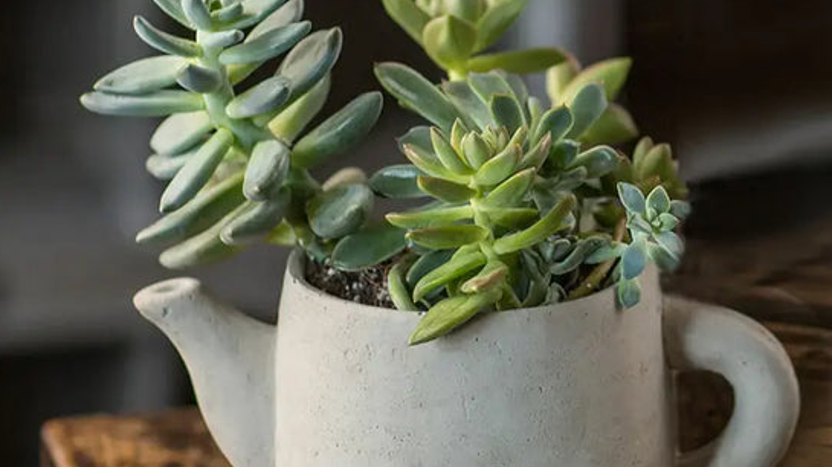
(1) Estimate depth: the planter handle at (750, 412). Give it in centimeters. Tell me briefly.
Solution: The planter handle at (750, 412) lies at roughly 73.8cm from the camera.
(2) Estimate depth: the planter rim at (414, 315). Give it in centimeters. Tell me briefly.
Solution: The planter rim at (414, 315) lies at roughly 69.1cm from the camera.
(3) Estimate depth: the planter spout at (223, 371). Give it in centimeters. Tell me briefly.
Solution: The planter spout at (223, 371) lies at roughly 74.5cm from the camera.
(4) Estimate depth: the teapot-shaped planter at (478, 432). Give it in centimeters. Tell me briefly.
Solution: The teapot-shaped planter at (478, 432) lies at roughly 69.0cm from the camera.
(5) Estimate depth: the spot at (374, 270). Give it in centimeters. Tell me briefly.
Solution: The spot at (374, 270) lies at roughly 73.0cm from the camera.
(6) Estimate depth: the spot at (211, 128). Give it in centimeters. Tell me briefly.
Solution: The spot at (211, 128) lies at roughly 70.8cm from the camera.
